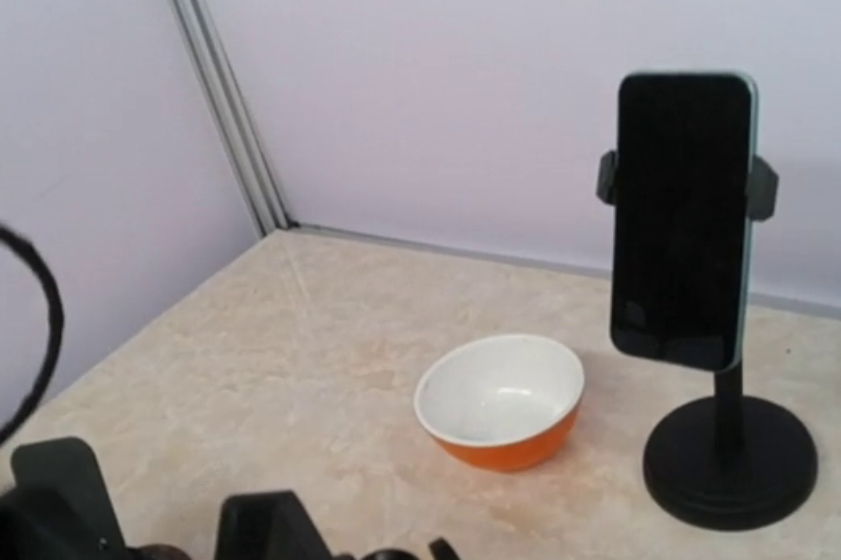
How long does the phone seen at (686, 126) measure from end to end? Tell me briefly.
I'd put the phone seen at (686, 126) at 143 millimeters.

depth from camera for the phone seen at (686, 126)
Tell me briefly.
Approximately 369 millimeters.

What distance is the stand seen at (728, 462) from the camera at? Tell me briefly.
Roughly 494 millimeters.

